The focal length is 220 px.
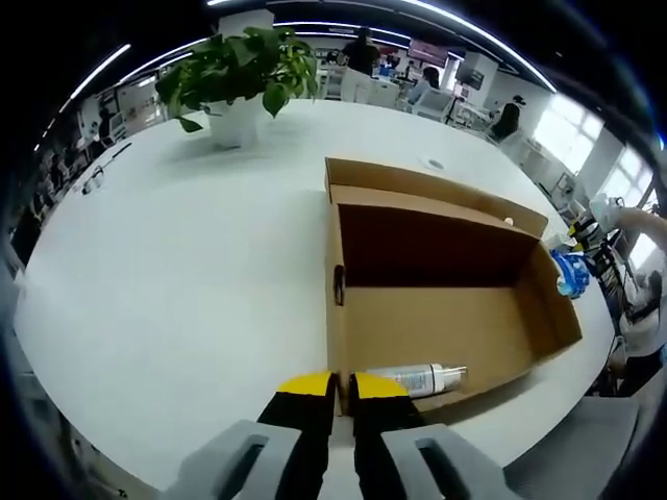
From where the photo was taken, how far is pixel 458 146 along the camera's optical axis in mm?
628

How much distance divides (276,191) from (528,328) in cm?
43.7

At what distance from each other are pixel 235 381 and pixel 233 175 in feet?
1.103

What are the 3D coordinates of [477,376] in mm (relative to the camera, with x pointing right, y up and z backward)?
(146, -115, -187)

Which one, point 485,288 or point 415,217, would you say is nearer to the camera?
point 415,217

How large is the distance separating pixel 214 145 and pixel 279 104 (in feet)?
0.772

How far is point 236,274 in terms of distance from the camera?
0.737 ft

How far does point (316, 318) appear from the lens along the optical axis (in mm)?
211

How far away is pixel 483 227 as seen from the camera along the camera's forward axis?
18.9 cm

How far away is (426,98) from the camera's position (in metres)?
1.719

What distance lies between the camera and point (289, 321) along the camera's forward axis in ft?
0.672

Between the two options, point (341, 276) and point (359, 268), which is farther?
point (359, 268)

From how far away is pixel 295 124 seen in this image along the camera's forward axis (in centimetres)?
50.4

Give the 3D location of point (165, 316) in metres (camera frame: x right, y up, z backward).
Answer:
(-0.199, -0.050, -0.181)

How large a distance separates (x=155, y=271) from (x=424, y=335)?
333mm

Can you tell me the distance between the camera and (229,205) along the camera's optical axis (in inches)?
11.25

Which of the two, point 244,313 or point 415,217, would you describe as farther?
point 244,313

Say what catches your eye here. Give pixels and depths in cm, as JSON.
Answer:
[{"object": "white bottle", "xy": [417, 378], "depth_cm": 15.8}, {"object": "bench", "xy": [156, 271], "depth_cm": 20.8}, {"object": "open shoe box", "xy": [438, 313], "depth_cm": 22.6}]
